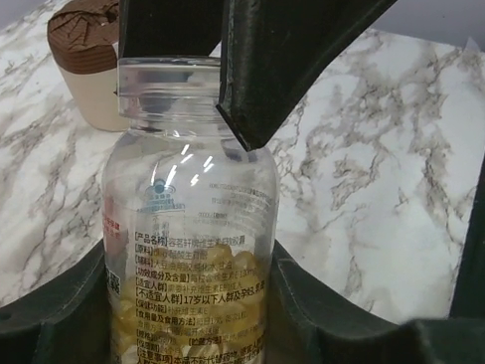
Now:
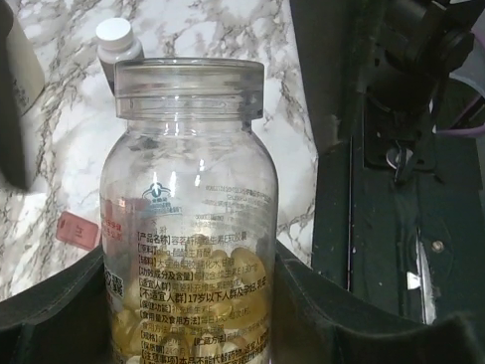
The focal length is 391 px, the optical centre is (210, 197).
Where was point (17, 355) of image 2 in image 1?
on the gripper
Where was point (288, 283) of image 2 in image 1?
on the gripper
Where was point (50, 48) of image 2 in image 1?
hidden
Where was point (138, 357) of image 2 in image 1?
moved
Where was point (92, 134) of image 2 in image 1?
hidden
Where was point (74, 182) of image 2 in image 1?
hidden
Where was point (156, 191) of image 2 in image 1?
moved
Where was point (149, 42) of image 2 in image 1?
hidden
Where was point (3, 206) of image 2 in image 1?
[87, 219]
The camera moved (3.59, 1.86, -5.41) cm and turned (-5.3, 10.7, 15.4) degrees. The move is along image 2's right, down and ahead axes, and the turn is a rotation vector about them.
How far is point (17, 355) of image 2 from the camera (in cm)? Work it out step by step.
In image 1: it moves with the camera, so can't triangulate
Depth by eye ~ 6.5 cm
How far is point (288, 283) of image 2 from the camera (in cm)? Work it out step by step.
In image 1: it moves with the camera, so can't triangulate
Depth by eye ~ 9.8 cm
